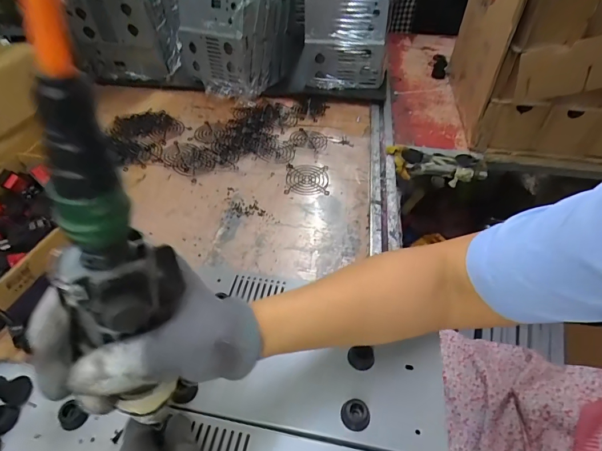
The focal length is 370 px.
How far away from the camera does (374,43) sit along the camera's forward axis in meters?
0.653

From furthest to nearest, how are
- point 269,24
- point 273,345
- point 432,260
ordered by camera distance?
1. point 269,24
2. point 432,260
3. point 273,345

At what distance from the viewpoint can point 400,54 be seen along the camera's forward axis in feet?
2.722

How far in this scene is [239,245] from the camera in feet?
1.540

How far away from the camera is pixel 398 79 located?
0.781m

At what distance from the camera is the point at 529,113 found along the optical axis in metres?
0.591

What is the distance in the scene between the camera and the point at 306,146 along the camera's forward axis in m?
0.607

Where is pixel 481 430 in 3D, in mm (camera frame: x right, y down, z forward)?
(214, 244, 434)

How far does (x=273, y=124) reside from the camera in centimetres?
64.5

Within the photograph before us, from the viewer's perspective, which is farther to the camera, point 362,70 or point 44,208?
point 362,70

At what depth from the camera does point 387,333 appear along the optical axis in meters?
0.304

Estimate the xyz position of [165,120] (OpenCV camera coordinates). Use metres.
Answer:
(-0.237, -0.184, 0.639)

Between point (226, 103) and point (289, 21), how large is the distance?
17.9 cm

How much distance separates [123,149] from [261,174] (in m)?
0.222

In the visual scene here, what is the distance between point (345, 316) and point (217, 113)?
0.504 metres

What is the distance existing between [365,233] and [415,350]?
17.9 cm

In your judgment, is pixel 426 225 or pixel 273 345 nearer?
pixel 273 345

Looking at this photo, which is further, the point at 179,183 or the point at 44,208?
the point at 179,183

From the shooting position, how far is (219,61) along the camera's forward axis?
0.663 metres

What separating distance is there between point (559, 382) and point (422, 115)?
0.495 metres

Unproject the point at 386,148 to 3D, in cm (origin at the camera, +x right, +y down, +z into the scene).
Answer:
(14.3, -12.8, 61.0)

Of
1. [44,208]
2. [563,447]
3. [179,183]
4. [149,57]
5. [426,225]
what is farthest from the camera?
[426,225]

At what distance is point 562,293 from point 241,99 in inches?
22.92
